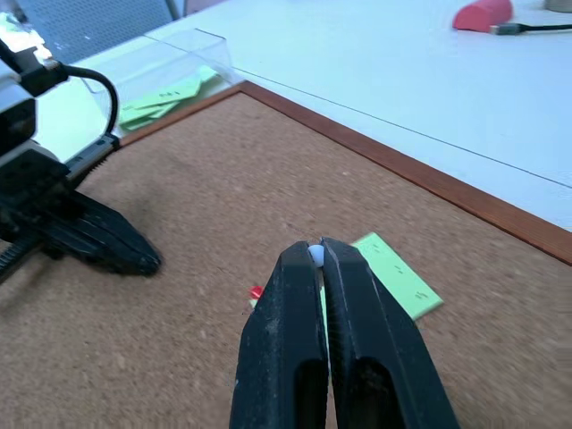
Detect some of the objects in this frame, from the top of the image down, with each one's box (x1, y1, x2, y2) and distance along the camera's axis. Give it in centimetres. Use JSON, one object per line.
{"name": "black USB cable", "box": [490, 22, 572, 35], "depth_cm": 36.3}
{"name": "green sticky note", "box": [198, 65, 218, 83], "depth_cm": 40.2}
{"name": "green sticky note", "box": [130, 79, 201, 109], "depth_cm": 38.4}
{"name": "cork board", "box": [0, 93, 572, 428], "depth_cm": 24.8}
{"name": "green sticky note", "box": [148, 102, 179, 119], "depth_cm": 36.9}
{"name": "green sticky note", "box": [118, 104, 161, 124], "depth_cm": 36.3}
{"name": "green sticky note", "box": [121, 118, 155, 131], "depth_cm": 36.2}
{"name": "green sticky note", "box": [353, 233, 443, 320], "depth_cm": 16.1}

